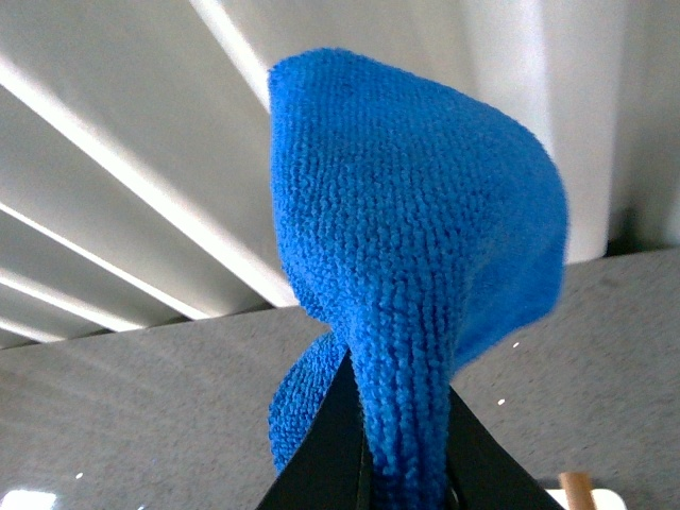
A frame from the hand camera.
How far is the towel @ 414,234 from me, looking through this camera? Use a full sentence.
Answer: The camera is separated from the towel @ 414,234 by 7.6 centimetres.
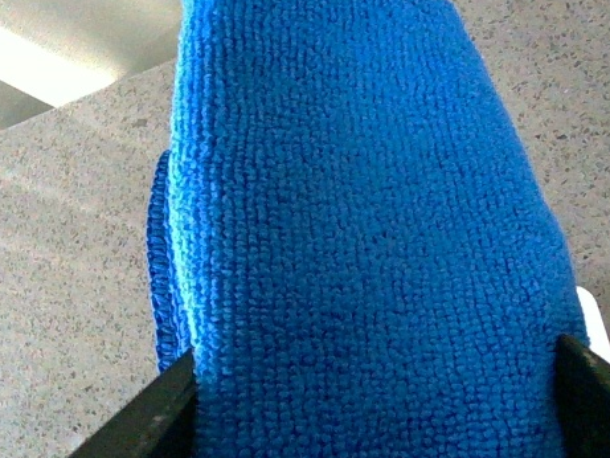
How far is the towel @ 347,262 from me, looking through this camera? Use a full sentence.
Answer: The camera is separated from the towel @ 347,262 by 8.9 centimetres.
